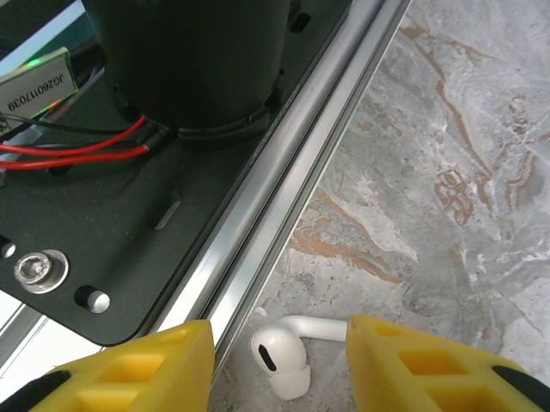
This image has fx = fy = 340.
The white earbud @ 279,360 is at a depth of 103 millimetres.
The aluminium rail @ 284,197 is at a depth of 128 millimetres.
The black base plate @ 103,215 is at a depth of 106 millimetres.
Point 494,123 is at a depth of 157 millimetres.
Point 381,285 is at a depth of 119 millimetres.
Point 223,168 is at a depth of 120 millimetres.
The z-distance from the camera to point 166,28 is 79 millimetres.
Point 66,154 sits 101 millimetres from the camera.
